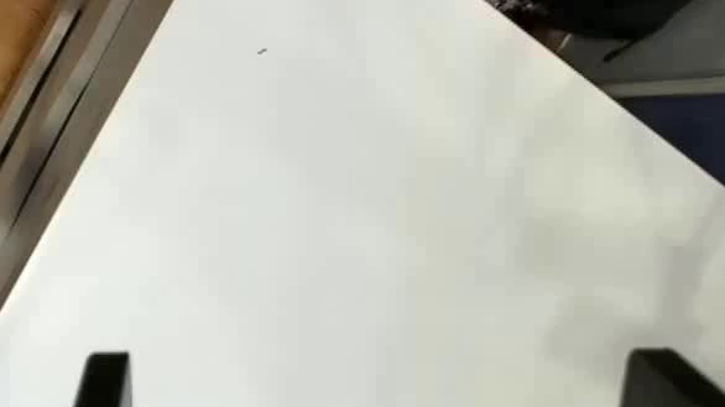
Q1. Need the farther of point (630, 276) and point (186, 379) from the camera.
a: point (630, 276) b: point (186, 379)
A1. a

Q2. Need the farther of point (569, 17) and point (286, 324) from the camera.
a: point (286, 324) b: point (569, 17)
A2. b

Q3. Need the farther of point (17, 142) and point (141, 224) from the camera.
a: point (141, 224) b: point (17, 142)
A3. b

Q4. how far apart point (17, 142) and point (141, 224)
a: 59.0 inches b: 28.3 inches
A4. b

